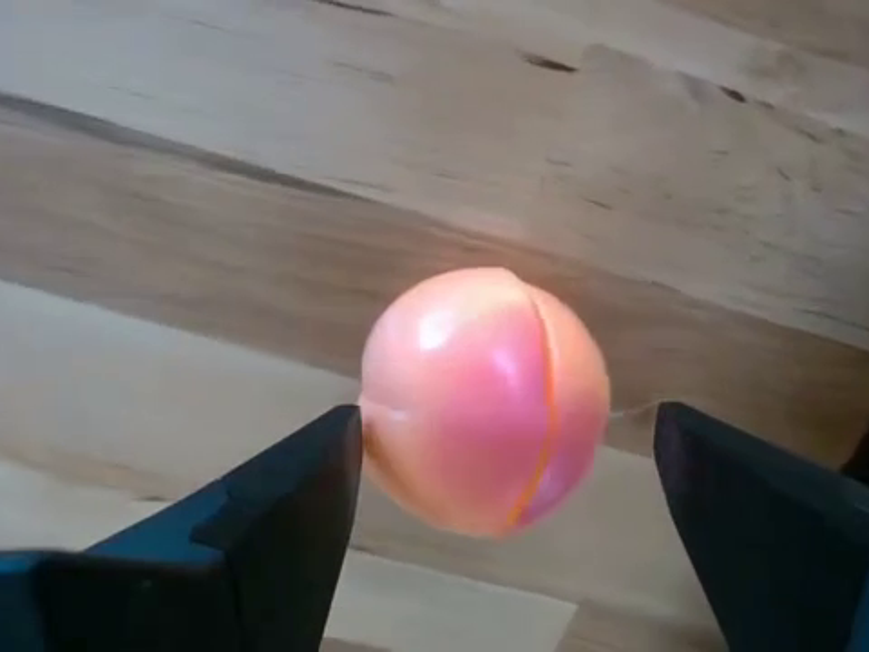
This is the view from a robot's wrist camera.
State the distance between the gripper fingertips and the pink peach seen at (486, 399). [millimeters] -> 10 mm.
